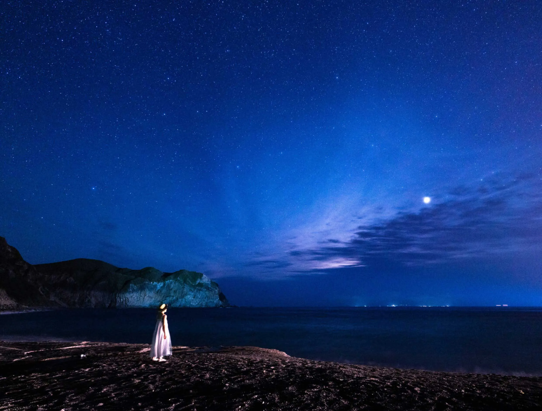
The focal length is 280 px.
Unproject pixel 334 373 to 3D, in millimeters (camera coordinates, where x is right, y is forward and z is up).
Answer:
(2336, 10398, -6207)

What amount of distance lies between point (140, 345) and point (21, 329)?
3013 cm

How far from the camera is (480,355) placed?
25.6m

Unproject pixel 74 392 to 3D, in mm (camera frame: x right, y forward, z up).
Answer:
(-5051, 7203, -4805)

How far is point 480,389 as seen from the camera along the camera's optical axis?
8.90m

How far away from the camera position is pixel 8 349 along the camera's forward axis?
1603 centimetres

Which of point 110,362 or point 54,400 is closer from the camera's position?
point 54,400

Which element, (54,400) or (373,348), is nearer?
(54,400)

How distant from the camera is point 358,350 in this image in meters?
26.6

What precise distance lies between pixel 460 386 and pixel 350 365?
17.3 feet

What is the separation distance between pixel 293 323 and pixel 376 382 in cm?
5588

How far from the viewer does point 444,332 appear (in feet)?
149

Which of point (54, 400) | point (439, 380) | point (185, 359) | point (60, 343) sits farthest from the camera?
point (60, 343)

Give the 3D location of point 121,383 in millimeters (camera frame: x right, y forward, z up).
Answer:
(-4352, 8164, -5179)

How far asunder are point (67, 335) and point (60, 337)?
13.6 ft

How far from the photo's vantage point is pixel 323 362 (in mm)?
14203

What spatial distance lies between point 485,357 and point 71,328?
51.0 meters

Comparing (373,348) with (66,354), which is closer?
(66,354)

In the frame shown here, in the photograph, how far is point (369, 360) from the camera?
21.4 m

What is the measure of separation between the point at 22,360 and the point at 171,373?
811cm

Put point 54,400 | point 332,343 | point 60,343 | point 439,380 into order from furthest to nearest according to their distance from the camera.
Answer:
point 332,343 → point 60,343 → point 439,380 → point 54,400

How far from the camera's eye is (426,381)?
390 inches

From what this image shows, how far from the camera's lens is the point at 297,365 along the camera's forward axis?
12164 millimetres
